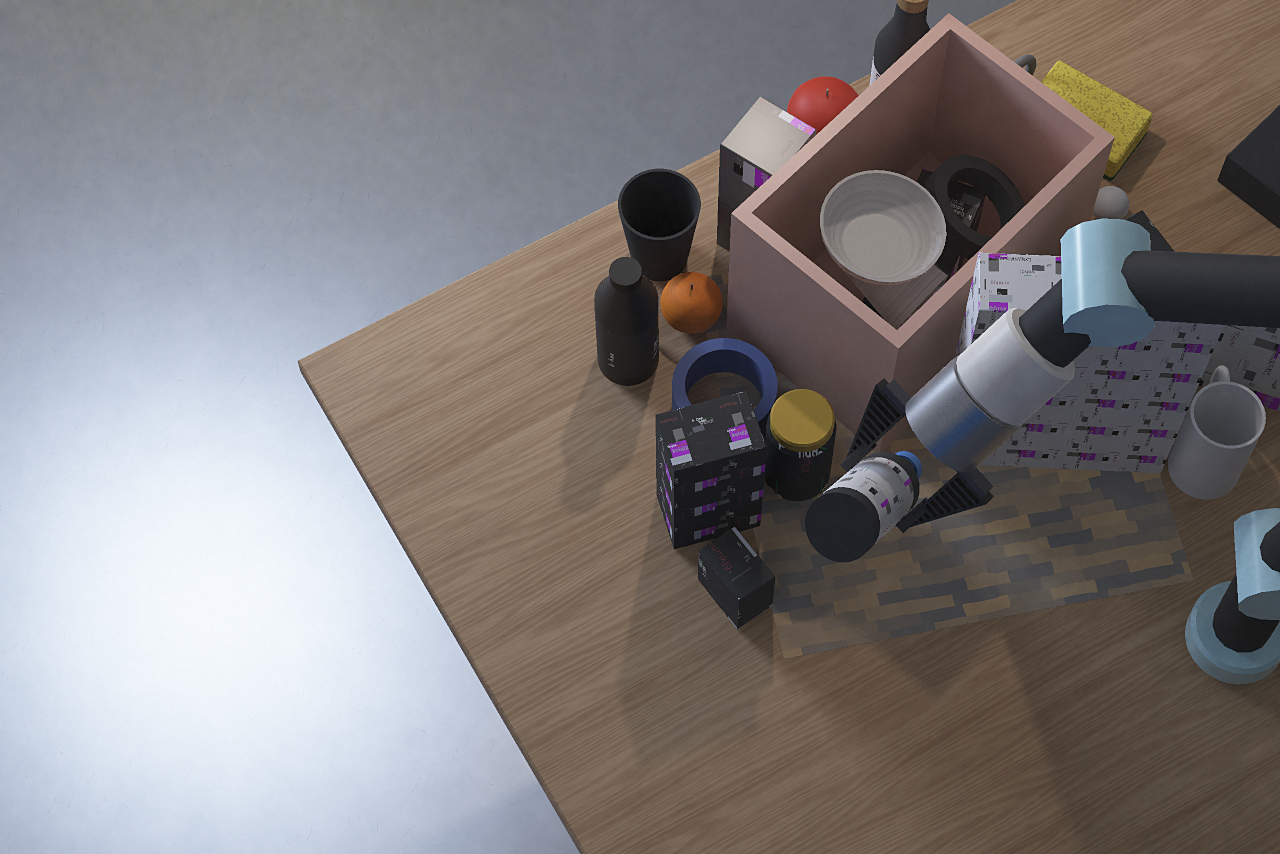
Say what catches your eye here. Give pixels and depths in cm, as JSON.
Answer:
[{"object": "bottle", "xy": [627, 324], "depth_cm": 228.8}, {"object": "jar", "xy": [799, 445], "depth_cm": 223.5}]

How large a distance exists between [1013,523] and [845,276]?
30.5 centimetres

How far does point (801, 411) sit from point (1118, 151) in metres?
0.474

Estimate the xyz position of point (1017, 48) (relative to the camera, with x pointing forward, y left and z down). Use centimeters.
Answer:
(256.5, -39.2, -39.3)

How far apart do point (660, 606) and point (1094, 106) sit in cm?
68.5

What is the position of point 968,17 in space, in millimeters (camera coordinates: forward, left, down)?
(3720, -495, -617)

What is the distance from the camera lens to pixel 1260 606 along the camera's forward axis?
210.6 cm

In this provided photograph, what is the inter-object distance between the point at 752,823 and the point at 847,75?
172.5 centimetres

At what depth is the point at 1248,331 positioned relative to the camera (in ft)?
7.461

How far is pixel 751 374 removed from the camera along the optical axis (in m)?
2.384

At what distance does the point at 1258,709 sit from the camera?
7.380 feet

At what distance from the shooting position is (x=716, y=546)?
224.7cm

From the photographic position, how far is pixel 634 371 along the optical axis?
2373 millimetres

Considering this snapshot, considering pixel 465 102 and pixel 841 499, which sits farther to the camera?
pixel 465 102

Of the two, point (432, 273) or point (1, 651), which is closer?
point (1, 651)

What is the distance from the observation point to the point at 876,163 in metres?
2.404

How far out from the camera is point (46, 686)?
10.739 feet
